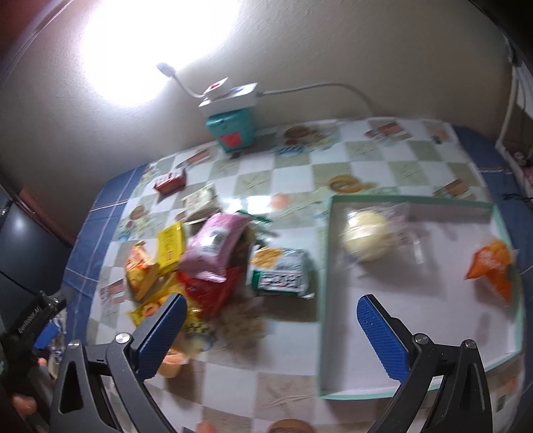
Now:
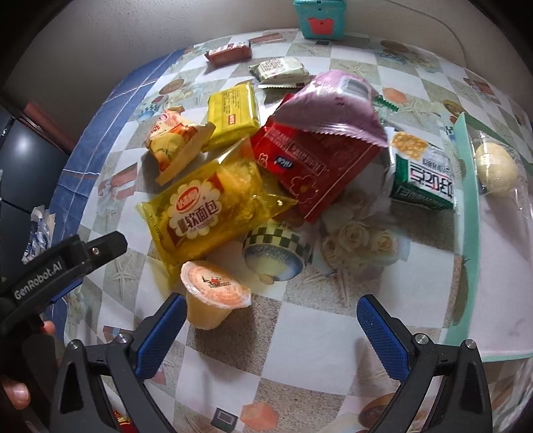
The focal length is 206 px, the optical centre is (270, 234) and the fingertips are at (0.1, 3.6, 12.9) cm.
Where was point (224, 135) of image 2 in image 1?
[166, 267]
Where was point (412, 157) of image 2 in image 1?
[266, 267]
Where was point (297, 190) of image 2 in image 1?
[202, 303]
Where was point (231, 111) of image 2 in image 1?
[169, 248]
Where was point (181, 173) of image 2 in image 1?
[148, 293]
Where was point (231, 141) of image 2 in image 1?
[171, 271]
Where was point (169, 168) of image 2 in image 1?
[140, 291]
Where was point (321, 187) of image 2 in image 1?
[212, 301]
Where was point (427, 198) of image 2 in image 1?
[278, 293]
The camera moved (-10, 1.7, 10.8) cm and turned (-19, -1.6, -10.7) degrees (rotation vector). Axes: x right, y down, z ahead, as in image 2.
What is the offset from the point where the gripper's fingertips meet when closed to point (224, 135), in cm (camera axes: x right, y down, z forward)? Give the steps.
Match in image 1: (166, 267)
Lens distortion: too large to triangulate
Depth by eye ≈ 16.4 cm
Right of the camera ≈ -4.1 cm
Down from the camera ≈ -8.8 cm
From the fingertips = (right, down, depth) − fingertips = (-4.1, -8.8, 16.4) − (0.1, 3.6, 12.9) = (-4.2, -12.4, 3.5) cm
Between the fingers? no
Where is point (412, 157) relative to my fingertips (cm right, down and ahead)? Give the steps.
Match in image 1: (266, 267)
Lens distortion: too large to triangulate
Depth by eye ≈ 11.4 cm
Right of the camera ≈ 10.2 cm
Down from the camera ≈ -5.6 cm
From the fingertips = (right, down, depth) − fingertips = (10.2, -5.6, 11.4) − (0.1, 3.6, 12.9) = (10.1, -9.2, -1.5) cm
Between the fingers? no
